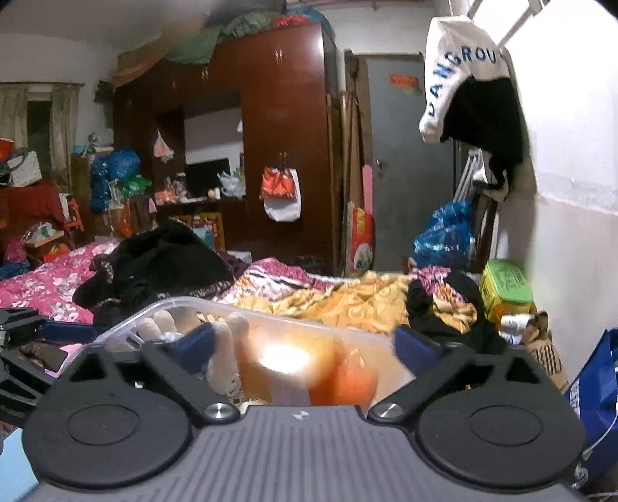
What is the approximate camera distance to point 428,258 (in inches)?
52.83

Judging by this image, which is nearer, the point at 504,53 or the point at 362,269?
the point at 504,53

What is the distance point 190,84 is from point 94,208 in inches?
69.06

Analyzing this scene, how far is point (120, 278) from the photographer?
1098mm

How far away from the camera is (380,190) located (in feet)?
8.13

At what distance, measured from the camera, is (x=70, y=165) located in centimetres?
251.3

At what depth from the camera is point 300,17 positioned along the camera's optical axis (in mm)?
1880

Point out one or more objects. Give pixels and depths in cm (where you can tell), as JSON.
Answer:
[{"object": "basket", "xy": [162, 309]}, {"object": "dark wardrobe", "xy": [278, 135], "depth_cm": 228.7}, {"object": "green box", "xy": [506, 286], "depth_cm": 87.7}, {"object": "grey door", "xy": [406, 155], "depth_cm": 232.1}, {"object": "blue bag", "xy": [595, 390]}]

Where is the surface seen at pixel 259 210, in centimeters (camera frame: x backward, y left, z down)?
(-253.9, 41.8, -42.9)

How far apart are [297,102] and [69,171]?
2852 millimetres

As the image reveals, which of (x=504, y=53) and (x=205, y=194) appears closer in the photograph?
(x=504, y=53)

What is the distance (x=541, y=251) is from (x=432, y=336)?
0.52 meters

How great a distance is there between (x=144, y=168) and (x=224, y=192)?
108.8 centimetres

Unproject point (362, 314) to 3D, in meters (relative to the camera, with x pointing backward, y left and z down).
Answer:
(-1.014, -0.202, 0.204)

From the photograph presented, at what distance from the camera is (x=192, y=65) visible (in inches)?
88.35

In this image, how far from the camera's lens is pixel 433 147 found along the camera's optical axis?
7.342ft

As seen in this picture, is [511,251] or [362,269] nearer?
[511,251]

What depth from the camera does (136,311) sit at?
3.072 feet
